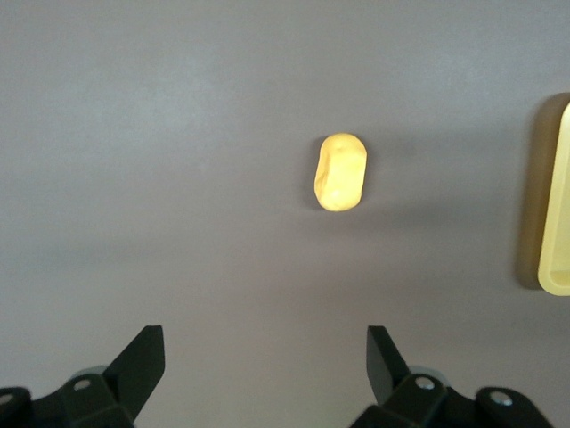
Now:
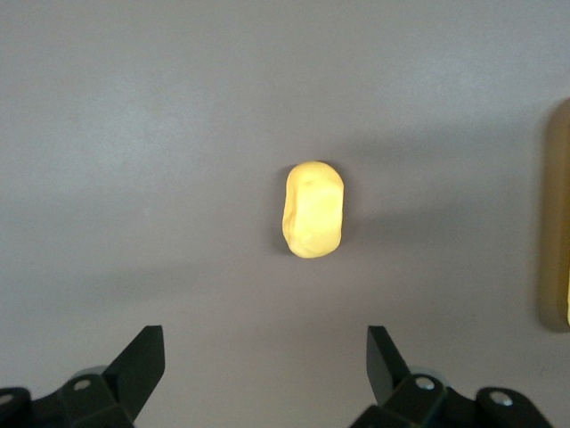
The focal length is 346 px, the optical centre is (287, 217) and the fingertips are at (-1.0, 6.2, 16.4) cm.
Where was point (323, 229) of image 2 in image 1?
[349, 187]
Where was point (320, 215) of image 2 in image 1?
[347, 175]
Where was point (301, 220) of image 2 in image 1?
[331, 179]
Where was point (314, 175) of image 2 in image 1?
[345, 143]
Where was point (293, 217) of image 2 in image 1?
[325, 176]
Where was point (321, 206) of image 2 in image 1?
[349, 168]
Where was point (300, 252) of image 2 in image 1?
[328, 205]
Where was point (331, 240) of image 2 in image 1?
[354, 197]
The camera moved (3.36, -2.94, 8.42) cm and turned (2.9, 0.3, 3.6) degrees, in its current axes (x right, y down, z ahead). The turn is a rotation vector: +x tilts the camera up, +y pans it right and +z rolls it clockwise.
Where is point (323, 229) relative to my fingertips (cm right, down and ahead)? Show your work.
Same point in image 1: (349, 187)
Lens distortion: small
Without the rotation = (349, 187) rotated by (-2.9, -0.3, -3.6) degrees = (345, 201)
Parallax in y = 201 - 229 = -28 px
Pixels from centre = 201 - 217 = -16 px
Depth = (focal length * move down - pixels from centre * move ahead) / parallax = (346 * (-2.94) - (-16) * 8.42) / (-28) = (-1017.24 - (-134.72)) / (-28) = -882.52 / (-28) = 31.5 cm
Right of the camera = (x - centre x) * depth / focal length = (323 - 287) * 31.5 / 346 = 3.3 cm
Down from the camera = (y - centre y) * depth / focal length = (229 - 217) * 31.5 / 346 = 1.1 cm
Offset = (right, down, depth) - fingertips = (3.3, 1.1, 31.5) - (-1.0, 6.2, 16.4) = (4.3, -5.1, 15.1) cm
Would closing now pinch that exact spot? no
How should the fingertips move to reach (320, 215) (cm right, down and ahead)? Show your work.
Same point in image 1: (347, 175)
Lens distortion: small
Without the rotation = (347, 175) rotated by (-2.9, -0.3, -3.6) degrees = (343, 189)
Parallax in y = 189 - 215 = -26 px
Pixels from centre = 189 - 217 = -28 px
Depth = (focal length * move down - pixels from centre * move ahead) / parallax = (346 * (-2.94) - (-28) * 8.42) / (-26) = (-1017.24 - (-235.76)) / (-26) = -781.48 / (-26) = 30.1 cm
Right of the camera = (x - centre x) * depth / focal length = (320 - 287) * 30.1 / 346 = 2.9 cm
Down from the camera = (y - centre y) * depth / focal length = (215 - 217) * 30.1 / 346 = -0.2 cm
Offset = (right, down, depth) - fingertips = (2.9, -0.2, 30.1) - (-1.0, 6.2, 16.4) = (3.9, -6.4, 13.7) cm
Would closing now pinch that exact spot? no
